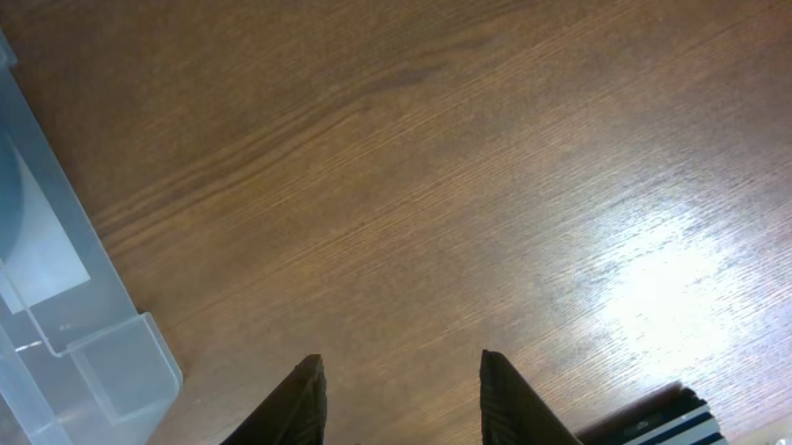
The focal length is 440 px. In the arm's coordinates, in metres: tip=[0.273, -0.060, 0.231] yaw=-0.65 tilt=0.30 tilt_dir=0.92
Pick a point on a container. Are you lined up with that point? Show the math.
Container: pixel (72, 376)
Spot straight below the gripper: (393, 221)
Offset right in the picture ≈ -0.259 m
Offset up in the picture ≈ -0.128 m
Picture right, in the arm's axes = (cos(yaw), sin(yaw)) = (cos(-0.65), sin(-0.65)) = (0.796, -0.605)
Picture up, in the arm's axes = (-sin(yaw), cos(yaw)) = (0.605, 0.796)
Move = offset right × picture right + offset up × picture up = -0.259 × (0.796, -0.605) + (-0.128) × (0.605, 0.796) = (-0.284, 0.055) m
Goal = tip + move = (0.273, -0.060) + (-0.284, 0.055) = (-0.011, -0.005) m
Length of the move = √((-0.284)² + 0.055²) = 0.289 m
Lined up (within 0.02 m)? 0.289 ≥ 0.02, so no
